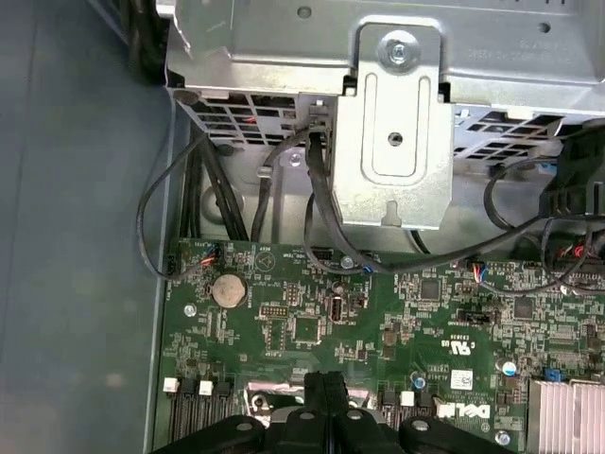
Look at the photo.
> Give an estimate of the distance between the motherboard at (302, 332) and the drive cage at (398, 143).
13.0 cm
> Distance from camera: which is greater, the drive cage at (398, 143) or the motherboard at (302, 332)?
The motherboard
> Depth-wise, how much farther is the spot at pixel (517, 284) than the spot at pixel (119, 381)?
4.4 cm
> Tell me the distance from the viewpoint to the spot at pixel (399, 102).
15.3 cm
